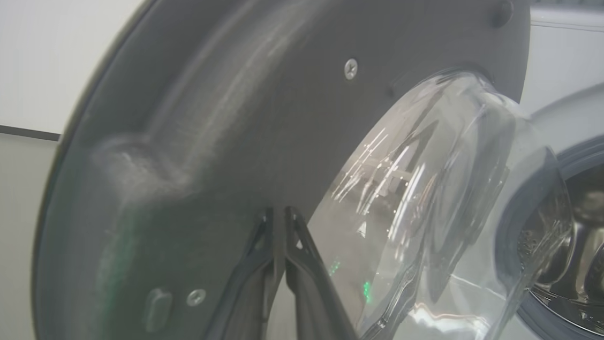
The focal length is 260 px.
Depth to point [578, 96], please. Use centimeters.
33.5
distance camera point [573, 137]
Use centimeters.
34.1
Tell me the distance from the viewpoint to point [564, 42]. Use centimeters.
33.8
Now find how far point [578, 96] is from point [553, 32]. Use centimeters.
8.7
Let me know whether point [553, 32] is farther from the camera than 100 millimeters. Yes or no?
Yes
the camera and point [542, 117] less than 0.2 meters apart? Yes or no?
No
